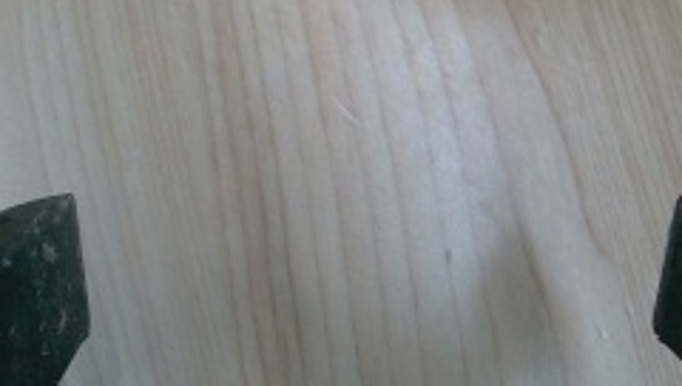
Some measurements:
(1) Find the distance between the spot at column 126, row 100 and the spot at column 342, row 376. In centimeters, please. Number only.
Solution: 7.9
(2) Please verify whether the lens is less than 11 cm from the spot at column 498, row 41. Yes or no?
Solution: No.
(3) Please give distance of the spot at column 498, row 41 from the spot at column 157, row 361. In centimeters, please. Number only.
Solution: 10.6
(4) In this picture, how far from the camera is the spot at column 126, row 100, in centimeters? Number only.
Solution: 14.1
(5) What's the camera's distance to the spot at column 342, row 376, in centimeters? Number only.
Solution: 13.4
